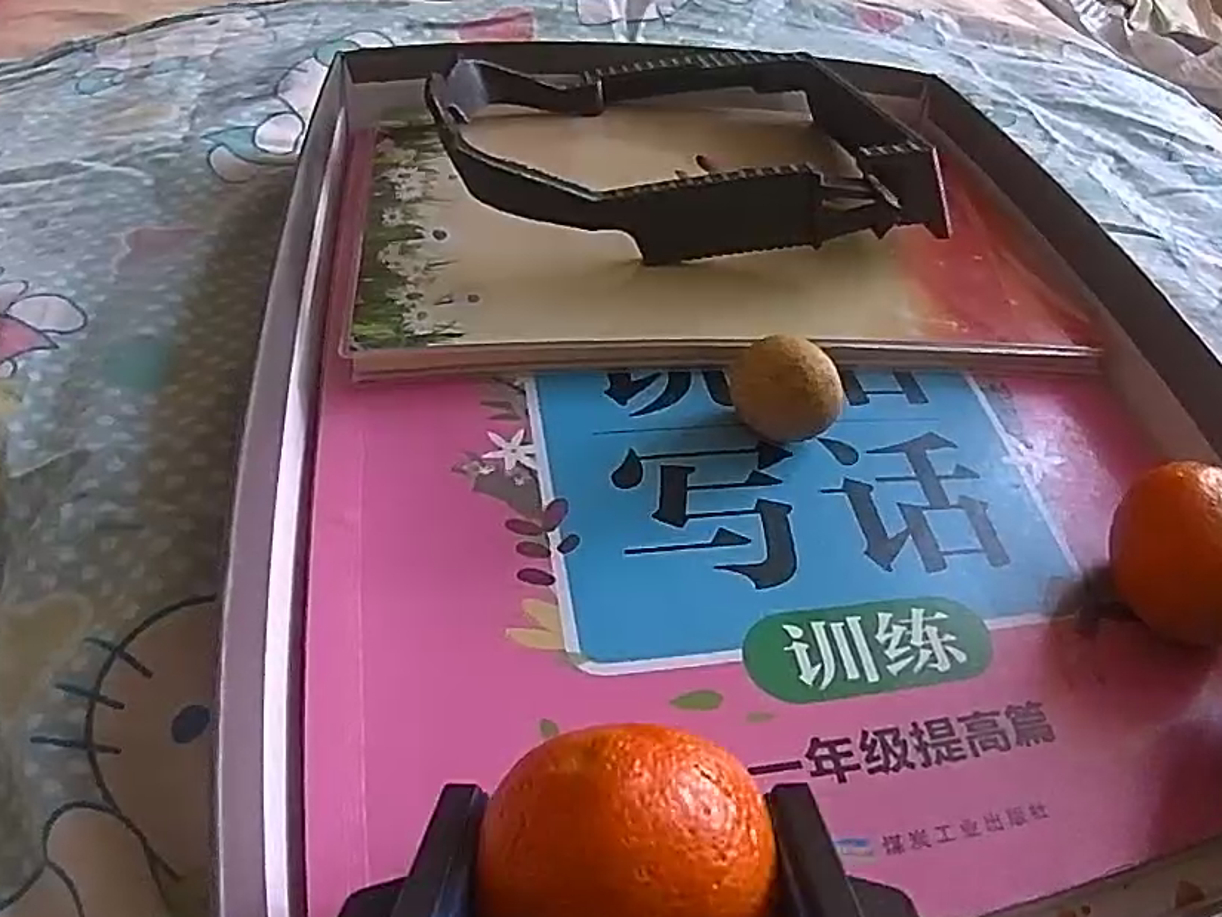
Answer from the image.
### To focus on the orange located at (621,845) instead of the small brown fruit located at (785,384), should a photographer set the lens nearer or farther?
Nearer.

### Would the lens need a shorter focus distance for the small brown fruit located at (785,384) than for the orange located at (621,845)?
No.

